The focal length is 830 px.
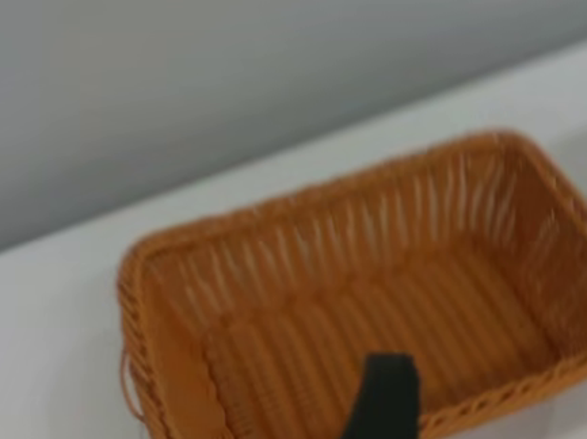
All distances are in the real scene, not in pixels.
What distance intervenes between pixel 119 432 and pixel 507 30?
530mm

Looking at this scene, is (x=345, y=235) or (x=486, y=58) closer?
(x=345, y=235)

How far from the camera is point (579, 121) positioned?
2.253 feet

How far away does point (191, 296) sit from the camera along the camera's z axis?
56.0 centimetres

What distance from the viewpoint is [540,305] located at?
0.549 m

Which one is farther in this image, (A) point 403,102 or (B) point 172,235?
(A) point 403,102

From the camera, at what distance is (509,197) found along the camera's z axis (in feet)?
1.883

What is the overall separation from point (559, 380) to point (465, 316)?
11.8 cm

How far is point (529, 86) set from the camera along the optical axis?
0.725 meters

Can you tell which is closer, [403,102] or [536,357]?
[536,357]

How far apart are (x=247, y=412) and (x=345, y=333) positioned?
0.272 ft

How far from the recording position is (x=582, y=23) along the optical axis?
84.3 centimetres

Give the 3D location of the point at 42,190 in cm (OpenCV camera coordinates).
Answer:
(-20.8, -2.4, 71.4)

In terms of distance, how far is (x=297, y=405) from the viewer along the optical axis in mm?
527

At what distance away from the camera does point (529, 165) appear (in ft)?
1.809

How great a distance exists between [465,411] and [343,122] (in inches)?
16.19

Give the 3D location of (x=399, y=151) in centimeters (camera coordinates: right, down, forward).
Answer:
(8.8, -5.7, 68.8)

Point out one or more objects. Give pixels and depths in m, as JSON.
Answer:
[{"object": "brown basket", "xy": [381, 316], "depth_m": 0.563}]
